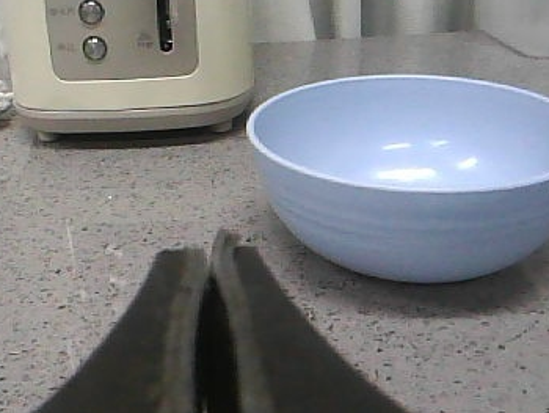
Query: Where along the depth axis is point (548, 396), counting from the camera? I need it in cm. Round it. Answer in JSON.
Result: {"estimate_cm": 26}
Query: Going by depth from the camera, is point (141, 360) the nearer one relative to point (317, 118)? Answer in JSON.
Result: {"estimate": true}
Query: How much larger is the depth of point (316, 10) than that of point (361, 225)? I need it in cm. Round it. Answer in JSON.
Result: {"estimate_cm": 42}
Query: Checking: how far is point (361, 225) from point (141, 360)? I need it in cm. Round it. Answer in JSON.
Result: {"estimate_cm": 19}
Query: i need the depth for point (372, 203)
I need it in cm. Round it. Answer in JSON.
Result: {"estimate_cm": 27}
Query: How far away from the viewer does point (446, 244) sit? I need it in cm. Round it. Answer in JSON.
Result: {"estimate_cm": 28}
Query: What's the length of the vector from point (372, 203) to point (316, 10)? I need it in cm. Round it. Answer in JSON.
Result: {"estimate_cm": 46}
